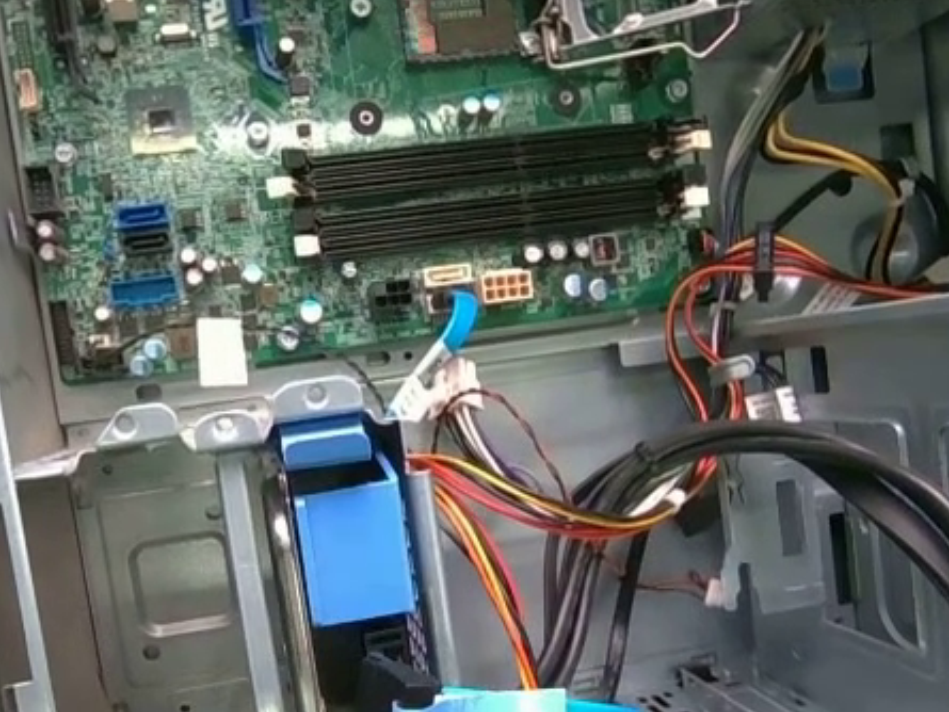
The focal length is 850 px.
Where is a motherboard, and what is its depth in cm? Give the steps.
Location: (297, 126)
Edge pixels: (23, 151), (690, 77)
Span in pixels = √((690 - 23)² + (151 - 77)²) = 671 px
Real span ≈ 24.9 cm
Distance from the camera = focal length × real span / span in pixels = 850 × 24.9 / 671 = 31.5 cm
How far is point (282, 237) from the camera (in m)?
0.304
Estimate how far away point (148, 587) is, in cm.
31.9
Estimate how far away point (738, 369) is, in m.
0.296
